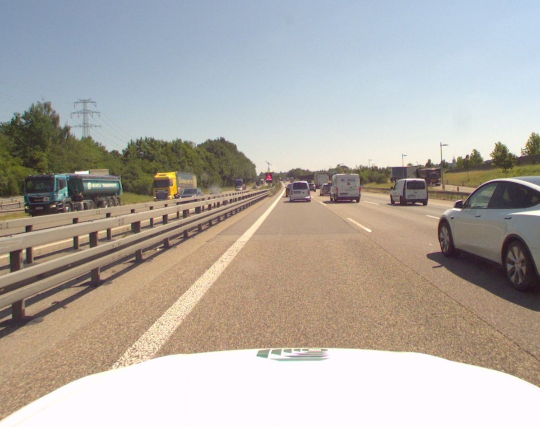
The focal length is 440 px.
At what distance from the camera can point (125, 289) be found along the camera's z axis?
22.2 ft

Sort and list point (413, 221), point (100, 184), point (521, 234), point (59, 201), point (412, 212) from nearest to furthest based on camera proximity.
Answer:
1. point (521, 234)
2. point (413, 221)
3. point (412, 212)
4. point (59, 201)
5. point (100, 184)

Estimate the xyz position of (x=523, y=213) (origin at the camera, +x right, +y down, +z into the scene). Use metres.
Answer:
(3.62, 0.00, 6.09)

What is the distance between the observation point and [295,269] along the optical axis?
799 cm

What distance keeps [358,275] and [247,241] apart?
16.8 ft

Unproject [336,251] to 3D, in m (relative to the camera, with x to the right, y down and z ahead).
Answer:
(1.56, 0.83, 10.08)

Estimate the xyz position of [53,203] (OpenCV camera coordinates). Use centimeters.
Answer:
(-1505, -79, 3129)

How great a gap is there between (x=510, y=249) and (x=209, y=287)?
4507 mm

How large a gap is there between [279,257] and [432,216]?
1222cm

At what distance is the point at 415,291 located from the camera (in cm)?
623

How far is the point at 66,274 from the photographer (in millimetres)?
5648

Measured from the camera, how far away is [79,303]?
19.8ft

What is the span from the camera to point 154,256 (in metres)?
10.0

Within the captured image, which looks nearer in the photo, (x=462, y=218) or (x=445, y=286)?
(x=445, y=286)

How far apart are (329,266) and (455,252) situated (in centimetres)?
245

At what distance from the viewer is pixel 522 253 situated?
600 centimetres

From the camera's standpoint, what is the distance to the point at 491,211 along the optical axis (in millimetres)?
7003

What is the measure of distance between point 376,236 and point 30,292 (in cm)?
952

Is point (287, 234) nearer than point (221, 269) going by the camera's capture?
No

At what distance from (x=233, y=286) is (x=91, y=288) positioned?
2.17m

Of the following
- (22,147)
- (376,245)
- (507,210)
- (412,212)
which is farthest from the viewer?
(22,147)

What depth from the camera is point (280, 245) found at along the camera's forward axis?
1109 centimetres
